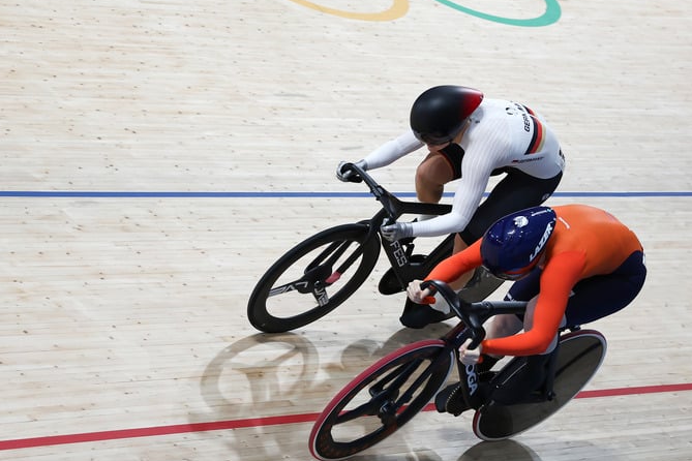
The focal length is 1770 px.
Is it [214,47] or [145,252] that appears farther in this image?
[214,47]

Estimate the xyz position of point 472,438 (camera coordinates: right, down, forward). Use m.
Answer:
(0.49, 0.80, 6.82)

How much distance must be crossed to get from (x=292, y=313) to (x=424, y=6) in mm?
6018

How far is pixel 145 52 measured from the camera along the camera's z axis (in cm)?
1064

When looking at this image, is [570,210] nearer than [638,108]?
Yes

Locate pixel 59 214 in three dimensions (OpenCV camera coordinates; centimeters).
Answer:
(-131, -7, 807)

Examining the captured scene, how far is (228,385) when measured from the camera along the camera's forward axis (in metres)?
6.73

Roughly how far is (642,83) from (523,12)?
1.36m

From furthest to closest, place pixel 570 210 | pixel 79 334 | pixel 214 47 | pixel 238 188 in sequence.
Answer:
pixel 214 47 → pixel 238 188 → pixel 79 334 → pixel 570 210

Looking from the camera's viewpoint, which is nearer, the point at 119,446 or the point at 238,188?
the point at 119,446

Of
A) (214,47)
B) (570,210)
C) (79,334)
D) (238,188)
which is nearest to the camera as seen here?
(570,210)

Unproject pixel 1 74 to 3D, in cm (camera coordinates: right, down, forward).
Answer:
(-188, -85, 964)

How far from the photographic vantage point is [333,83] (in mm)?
11038

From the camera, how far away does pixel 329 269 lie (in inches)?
282

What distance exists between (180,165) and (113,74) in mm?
1260

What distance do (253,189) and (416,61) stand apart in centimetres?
310

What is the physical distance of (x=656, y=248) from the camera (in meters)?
9.62

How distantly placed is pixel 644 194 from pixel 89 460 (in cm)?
542

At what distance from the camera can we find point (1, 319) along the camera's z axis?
22.5 feet

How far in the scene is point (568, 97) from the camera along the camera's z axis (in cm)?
1202

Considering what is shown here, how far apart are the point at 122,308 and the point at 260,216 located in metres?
1.60

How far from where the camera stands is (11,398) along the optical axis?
20.4 feet

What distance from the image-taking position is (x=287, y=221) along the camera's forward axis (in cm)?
872
